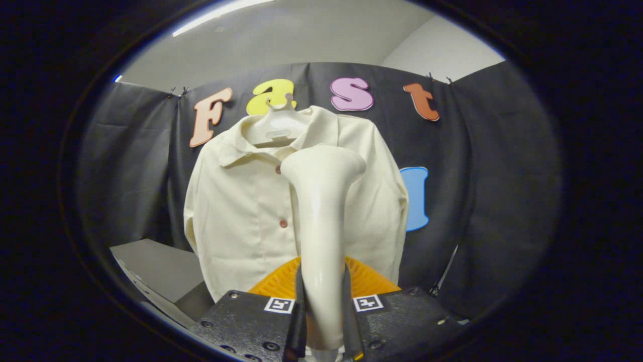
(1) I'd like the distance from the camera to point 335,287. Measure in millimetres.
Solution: 92 millimetres or so.
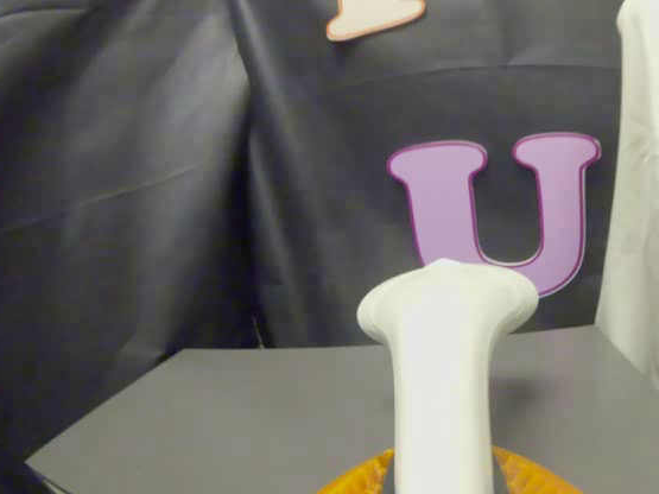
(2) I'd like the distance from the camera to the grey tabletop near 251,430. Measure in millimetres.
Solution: 251 millimetres or so.
